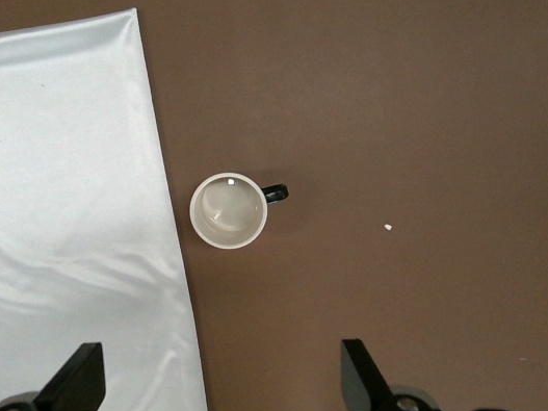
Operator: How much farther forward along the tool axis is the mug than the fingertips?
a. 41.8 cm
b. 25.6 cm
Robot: a
